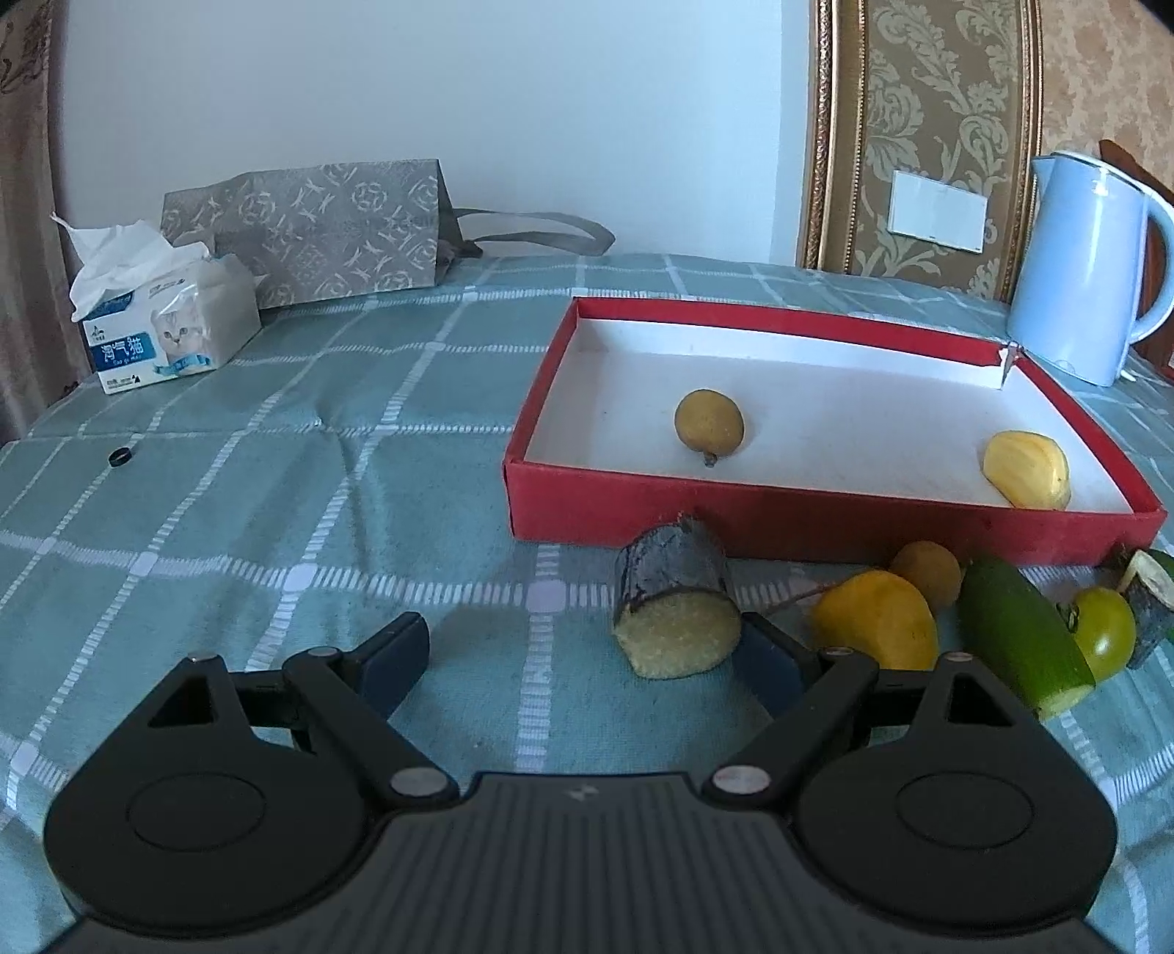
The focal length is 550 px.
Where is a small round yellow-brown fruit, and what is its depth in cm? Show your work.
Position in the image: (709, 424)
Edge pixels: (683, 397), (736, 450)
Apparent size = √((736 − 683)² + (450 − 397)²) = 75 px
True size ≈ 3.2 cm
Depth = focal length × true size ÷ apparent size = 550 × 3.2 ÷ 75 = 23.5 cm
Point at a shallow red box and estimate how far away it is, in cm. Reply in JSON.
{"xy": [807, 519], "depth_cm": 17.2}
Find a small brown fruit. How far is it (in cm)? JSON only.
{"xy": [926, 573], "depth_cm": 15.7}
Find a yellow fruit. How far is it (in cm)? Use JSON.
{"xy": [877, 627], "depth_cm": 13.3}
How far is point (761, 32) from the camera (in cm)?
52.4
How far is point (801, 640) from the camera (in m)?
0.16
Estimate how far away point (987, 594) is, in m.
0.14
